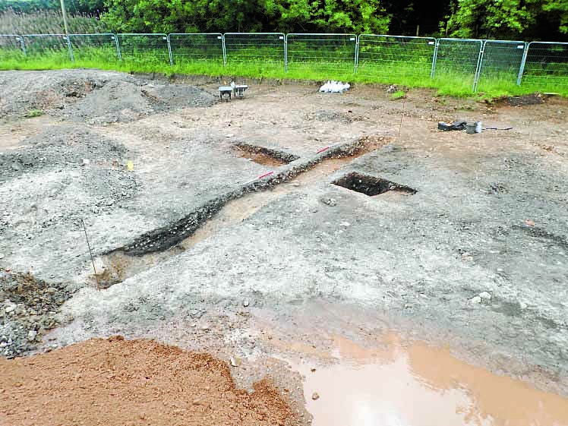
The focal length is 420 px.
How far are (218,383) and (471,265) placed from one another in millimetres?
3072

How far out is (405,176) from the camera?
7.12 meters

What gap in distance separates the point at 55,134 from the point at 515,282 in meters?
8.88

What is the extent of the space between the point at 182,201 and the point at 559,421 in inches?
199

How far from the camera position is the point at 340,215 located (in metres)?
5.85

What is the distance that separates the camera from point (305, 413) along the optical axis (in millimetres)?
3148

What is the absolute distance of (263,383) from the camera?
334cm

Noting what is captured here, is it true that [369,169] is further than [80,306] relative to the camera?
Yes

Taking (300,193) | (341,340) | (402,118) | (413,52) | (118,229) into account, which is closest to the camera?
(341,340)

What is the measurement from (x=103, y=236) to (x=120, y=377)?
2505mm

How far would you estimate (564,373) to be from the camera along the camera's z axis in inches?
134

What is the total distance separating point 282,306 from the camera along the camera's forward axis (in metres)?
4.17

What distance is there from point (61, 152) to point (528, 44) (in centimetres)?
1210

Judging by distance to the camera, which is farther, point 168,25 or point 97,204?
point 168,25

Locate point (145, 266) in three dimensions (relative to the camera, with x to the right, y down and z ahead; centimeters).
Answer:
(-163, 63, 498)

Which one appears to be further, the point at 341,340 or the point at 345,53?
the point at 345,53

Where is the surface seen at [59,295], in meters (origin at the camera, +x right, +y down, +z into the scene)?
(-2.31, 0.84, 4.35)

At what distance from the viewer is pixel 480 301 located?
4.17m

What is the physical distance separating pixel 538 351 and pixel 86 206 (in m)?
5.74

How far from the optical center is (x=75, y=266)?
4.80 m

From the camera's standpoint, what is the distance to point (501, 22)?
12.8 metres

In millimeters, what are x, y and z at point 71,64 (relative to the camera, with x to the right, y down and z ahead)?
(-8710, -6077, 17344)

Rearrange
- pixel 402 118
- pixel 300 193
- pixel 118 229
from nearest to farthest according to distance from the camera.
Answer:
pixel 118 229, pixel 300 193, pixel 402 118
